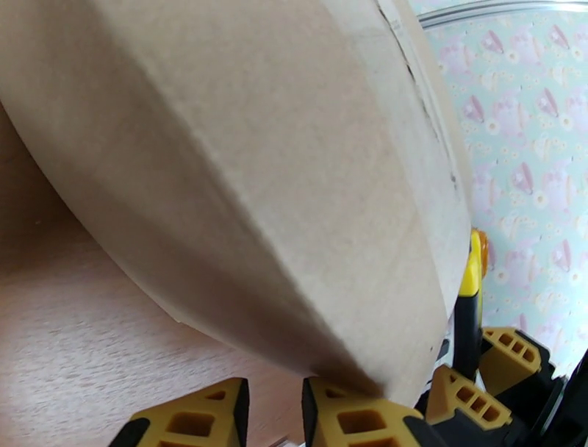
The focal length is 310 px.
Query: how about the spot at pixel column 517, row 248, is it farther than 100 centimetres from the camera
Result: no
Query: Tell me whether the spot at pixel column 274, row 369 is closer to the camera than the spot at pixel column 351, row 377.
Result: no
Query: Which of these two is further from the camera: the spot at pixel column 134, row 342, the spot at pixel column 461, row 429? Reply in plain English.
Result: Farther: the spot at pixel column 134, row 342
